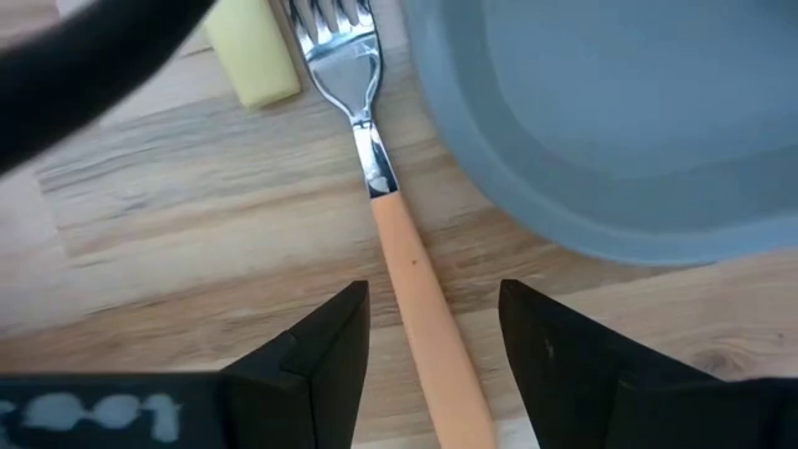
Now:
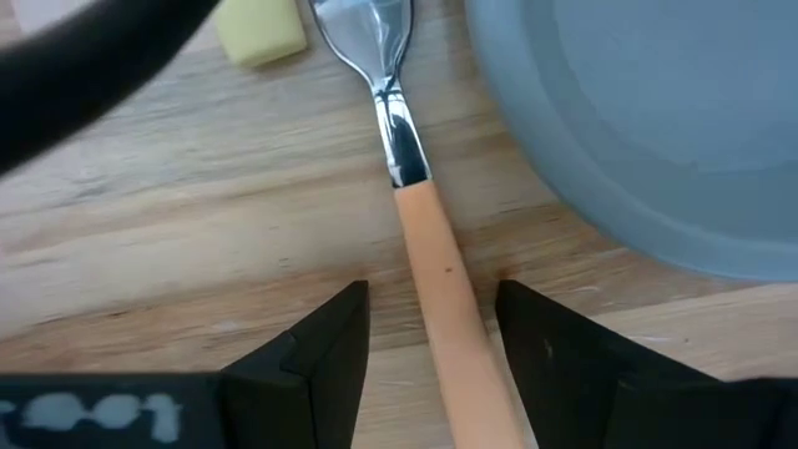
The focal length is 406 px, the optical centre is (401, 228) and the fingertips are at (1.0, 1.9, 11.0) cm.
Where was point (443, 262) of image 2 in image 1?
[410, 257]
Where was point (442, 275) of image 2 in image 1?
[410, 267]
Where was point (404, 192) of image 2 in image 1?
[378, 201]
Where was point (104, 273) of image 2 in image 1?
[146, 271]
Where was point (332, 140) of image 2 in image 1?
[322, 161]
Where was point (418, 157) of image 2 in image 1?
[388, 173]
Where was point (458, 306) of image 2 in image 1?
[425, 293]
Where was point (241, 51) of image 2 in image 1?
[250, 95]
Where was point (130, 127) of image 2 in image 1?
[167, 155]
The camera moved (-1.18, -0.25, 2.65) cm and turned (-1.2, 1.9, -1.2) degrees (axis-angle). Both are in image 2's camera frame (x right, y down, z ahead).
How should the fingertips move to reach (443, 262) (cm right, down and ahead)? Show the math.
Match in image 1: (410, 257)
Lens distortion: small
Without the rotation = (410, 257) rotated by (1.2, -1.9, 1.2) degrees = (396, 249)
Shift in x = 396 - 443 = -47 px
Pixels from centre = 396 - 401 = -5 px
Depth = (focal length · move right - pixels from centre · move ahead) / shift = (406 · (-1.18) - (-5) · 2.65) / (-47) = (-479.08 - (-13.25)) / (-47) = -465.83 / (-47) = 9.9 cm
Right of the camera = (x - centre x) · depth / focal length = (443 - 401) · 9.9 / 406 = 1.0 cm
Down from the camera = (y - centre y) · depth / focal length = (262 - 228) · 9.9 / 406 = 0.8 cm
From the fingertips = (right, down, depth) - fingertips = (1.0, 0.8, 9.9) - (1.0, 1.9, 11.0) = (0.0, -1.1, -1.1) cm
Between the fingers? maybe
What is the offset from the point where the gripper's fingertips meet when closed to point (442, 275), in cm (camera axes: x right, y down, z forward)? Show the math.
Match in image 1: (410, 267)
Lens distortion: small
Without the rotation = (410, 267) rotated by (1.2, -1.9, 1.2) degrees = (396, 258)
Shift in x = 396 - 442 = -46 px
Pixels from centre = 396 - 401 = -5 px
Depth = (focal length · move right - pixels from centre · move ahead) / shift = (406 · (-1.18) - (-5) · 2.65) / (-46) = (-479.08 - (-13.25)) / (-46) = -465.83 / (-46) = 10.1 cm
Right of the camera = (x - centre x) · depth / focal length = (442 - 401) · 10.1 / 406 = 1.0 cm
Down from the camera = (y - centre y) · depth / focal length = (275 - 228) · 10.1 / 406 = 1.2 cm
From the fingertips = (right, down, depth) - fingertips = (1.0, 1.2, 10.1) - (1.0, 1.9, 11.0) = (0.0, -0.7, -0.9) cm
Between the fingers? yes
